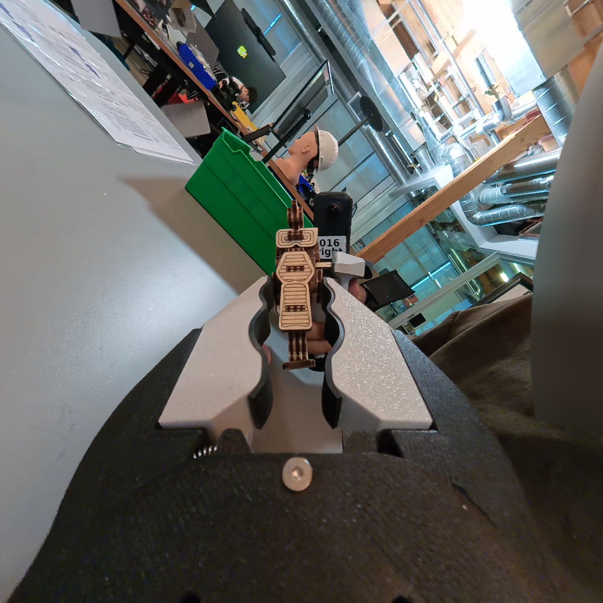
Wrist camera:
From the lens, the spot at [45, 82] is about 0.26 m away.
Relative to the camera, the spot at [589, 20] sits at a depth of 2.02 m.
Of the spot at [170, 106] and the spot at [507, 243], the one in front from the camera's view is the spot at [170, 106].
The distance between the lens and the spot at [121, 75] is 0.47 m.
